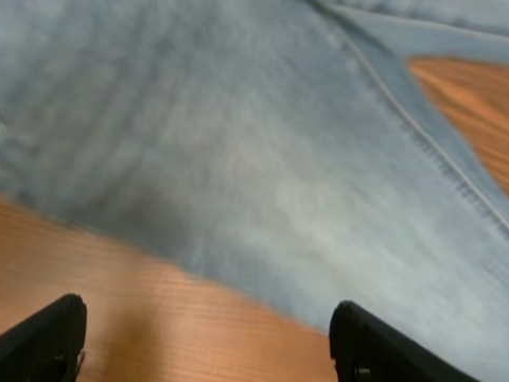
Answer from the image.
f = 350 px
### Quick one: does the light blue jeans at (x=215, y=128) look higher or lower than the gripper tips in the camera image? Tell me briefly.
The light blue jeans at (x=215, y=128) is higher in the camera image.

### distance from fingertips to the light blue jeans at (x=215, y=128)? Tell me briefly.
Something like 7 in.

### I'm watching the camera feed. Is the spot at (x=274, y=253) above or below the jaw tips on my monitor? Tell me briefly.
In the picture, the spot at (x=274, y=253) is above the jaw tips.

